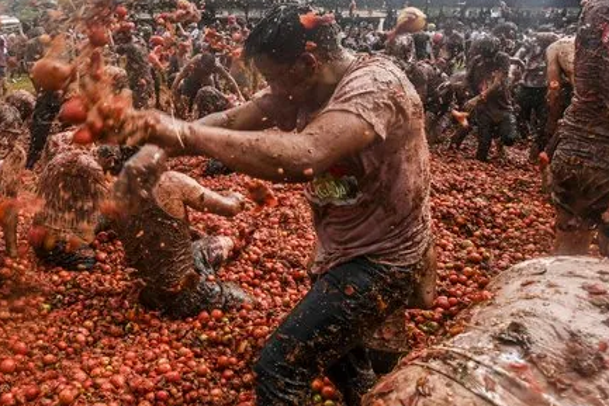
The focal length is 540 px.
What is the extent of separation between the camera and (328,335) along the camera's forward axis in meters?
2.39

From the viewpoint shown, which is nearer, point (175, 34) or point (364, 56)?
point (364, 56)

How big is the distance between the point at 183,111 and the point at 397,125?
9748 millimetres

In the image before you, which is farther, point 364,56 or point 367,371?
point 367,371

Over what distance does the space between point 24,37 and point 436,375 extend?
1816cm

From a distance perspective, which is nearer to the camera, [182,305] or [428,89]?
[182,305]

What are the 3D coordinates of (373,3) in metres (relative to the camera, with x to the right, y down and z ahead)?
(3.95, -11.60, 31.64)

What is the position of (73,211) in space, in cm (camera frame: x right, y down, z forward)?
(-234, 9, 530)

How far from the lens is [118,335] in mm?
4280

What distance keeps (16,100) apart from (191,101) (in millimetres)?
5688

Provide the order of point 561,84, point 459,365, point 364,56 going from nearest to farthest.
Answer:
point 459,365
point 364,56
point 561,84

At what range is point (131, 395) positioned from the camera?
3.41 m

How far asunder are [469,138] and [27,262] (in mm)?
9502

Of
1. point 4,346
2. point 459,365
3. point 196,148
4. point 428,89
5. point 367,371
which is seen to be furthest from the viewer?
point 428,89

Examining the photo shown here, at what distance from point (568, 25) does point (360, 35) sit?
269 inches

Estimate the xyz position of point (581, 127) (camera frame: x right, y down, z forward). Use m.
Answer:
(1.77, -0.49, 3.62)

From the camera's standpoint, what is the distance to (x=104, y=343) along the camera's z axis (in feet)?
13.6

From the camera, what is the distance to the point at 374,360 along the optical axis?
136 inches

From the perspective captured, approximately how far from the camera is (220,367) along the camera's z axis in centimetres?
380

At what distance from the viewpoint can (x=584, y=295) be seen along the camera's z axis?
1.49 meters

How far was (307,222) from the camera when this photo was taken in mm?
6648

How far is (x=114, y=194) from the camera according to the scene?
2.01 m

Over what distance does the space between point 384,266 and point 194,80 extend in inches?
364
